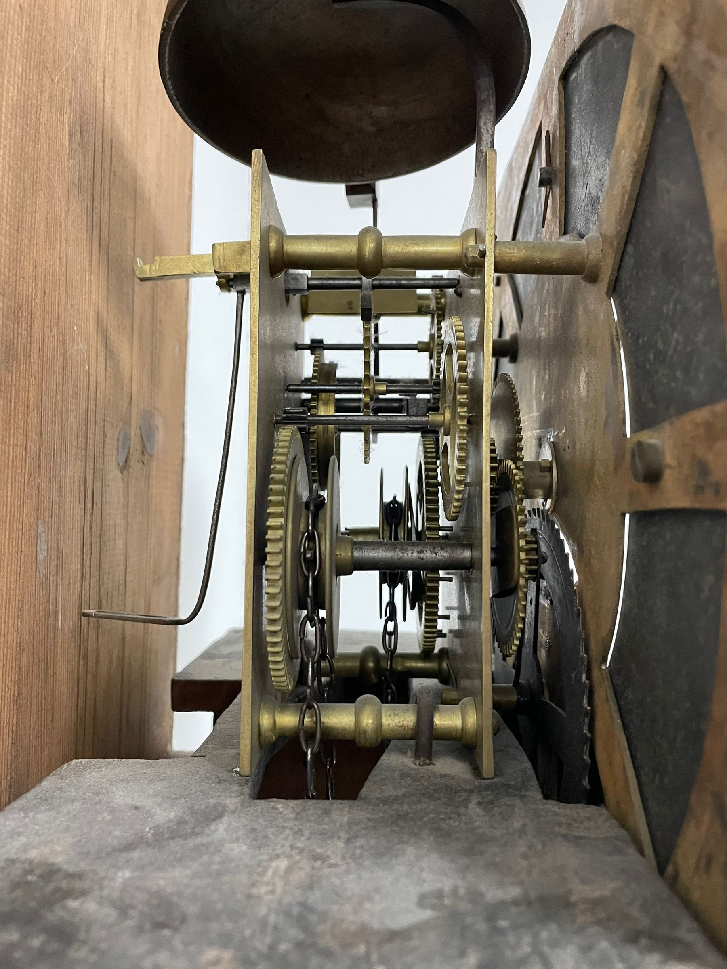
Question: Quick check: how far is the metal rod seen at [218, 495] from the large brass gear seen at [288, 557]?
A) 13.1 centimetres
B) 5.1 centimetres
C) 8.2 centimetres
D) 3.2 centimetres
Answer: B)

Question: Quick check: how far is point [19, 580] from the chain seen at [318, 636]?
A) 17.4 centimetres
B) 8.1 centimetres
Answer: B)

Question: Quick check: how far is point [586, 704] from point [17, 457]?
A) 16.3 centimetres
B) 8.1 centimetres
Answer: A)

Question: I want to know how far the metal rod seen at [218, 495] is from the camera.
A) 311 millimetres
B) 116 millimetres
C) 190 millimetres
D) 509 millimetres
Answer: A)

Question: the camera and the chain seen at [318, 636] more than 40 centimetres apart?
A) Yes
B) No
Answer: B)

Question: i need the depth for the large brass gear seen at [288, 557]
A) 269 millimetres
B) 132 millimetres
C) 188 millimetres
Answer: A)

